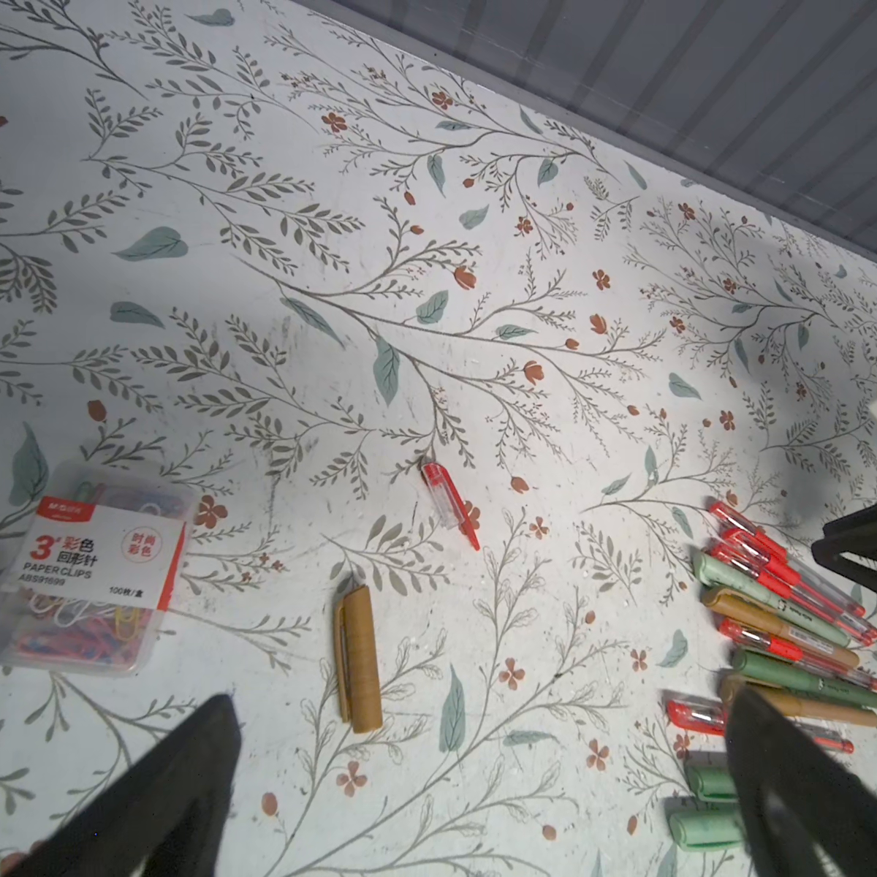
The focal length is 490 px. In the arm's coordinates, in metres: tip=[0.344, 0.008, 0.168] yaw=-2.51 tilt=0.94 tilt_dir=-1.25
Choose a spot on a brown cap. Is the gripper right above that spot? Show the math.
Brown cap: pixel (361, 661)
Where the gripper would land: (354, 688)
Offset right in the image ≈ 0.002 m
Offset up in the image ≈ 0.011 m
Image right, in the arm's axes = (cos(yaw), sin(yaw)) = (cos(-2.51), sin(-2.51)) = (-0.807, -0.590)
Image up, in the arm's axes = (-sin(yaw), cos(yaw)) = (0.590, -0.807)
Move = offset right × image right + offset up × image up = 0.002 × (-0.807, -0.590) + 0.011 × (0.590, -0.807) = (0.005, -0.010) m
New position = tip + move = (0.344, 0.008) + (0.005, -0.010) = (0.349, -0.002) m
Length of the move = √(0.005² + (-0.010)²) = 0.011 m
Lined up (within 0.02 m)? 0.011 < 0.02, so yes
